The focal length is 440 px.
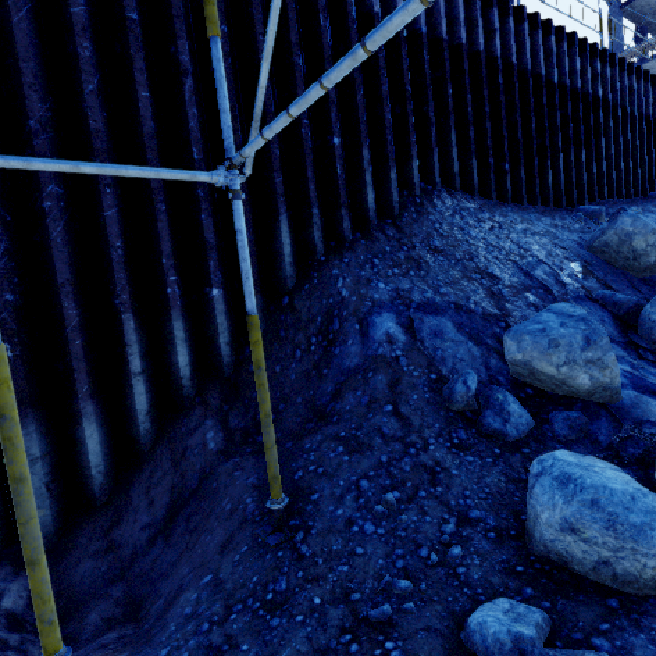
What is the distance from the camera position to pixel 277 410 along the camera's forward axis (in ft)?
16.8

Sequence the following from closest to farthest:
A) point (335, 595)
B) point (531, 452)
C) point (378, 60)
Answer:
point (335, 595)
point (531, 452)
point (378, 60)

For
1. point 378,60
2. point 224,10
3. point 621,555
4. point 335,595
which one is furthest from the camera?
point 378,60

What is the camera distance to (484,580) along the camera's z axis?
2.64 metres

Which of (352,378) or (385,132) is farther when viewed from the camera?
(385,132)

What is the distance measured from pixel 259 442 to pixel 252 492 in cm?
80

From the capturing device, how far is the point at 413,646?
2319 millimetres

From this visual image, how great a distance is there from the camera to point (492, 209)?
7.73 m

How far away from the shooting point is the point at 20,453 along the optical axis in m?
2.64

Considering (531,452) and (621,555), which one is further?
(531,452)

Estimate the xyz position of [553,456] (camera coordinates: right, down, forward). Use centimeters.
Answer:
(149, 85, 276)

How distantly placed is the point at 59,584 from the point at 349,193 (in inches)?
226

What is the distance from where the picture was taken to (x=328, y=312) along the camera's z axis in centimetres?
573

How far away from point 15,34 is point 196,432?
4206 mm

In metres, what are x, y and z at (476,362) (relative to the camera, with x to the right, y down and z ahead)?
(1.67, 0.39, 4.84)

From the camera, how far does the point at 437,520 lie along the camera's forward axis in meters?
3.22

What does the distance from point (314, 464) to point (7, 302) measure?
3.26m

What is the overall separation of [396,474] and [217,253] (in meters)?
3.41

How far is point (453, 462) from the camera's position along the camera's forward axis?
3.74 meters

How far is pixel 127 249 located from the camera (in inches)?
200

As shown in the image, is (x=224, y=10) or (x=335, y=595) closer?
(x=335, y=595)

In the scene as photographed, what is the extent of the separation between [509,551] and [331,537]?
49.9 inches

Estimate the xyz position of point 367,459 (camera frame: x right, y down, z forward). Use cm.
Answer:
(37, 117, 388)
